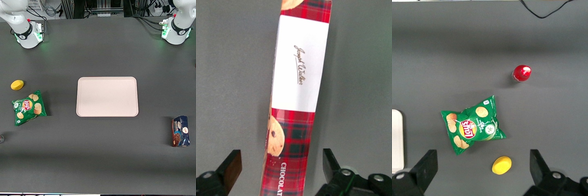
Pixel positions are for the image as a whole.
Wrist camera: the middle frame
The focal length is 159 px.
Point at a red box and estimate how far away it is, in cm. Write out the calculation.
Location: (297, 98)
Opposite edges: (271, 94), (316, 101)
Size in pixels = √((316 - 271)² + (101 - 94)²) = 46 px
True size ≈ 3.5 cm
Distance = focal length · true size / size in pixels = 159 · 3.5 / 46 = 12.1 cm
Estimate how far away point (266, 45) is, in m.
0.200
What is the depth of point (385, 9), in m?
0.208
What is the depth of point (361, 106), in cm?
22.7
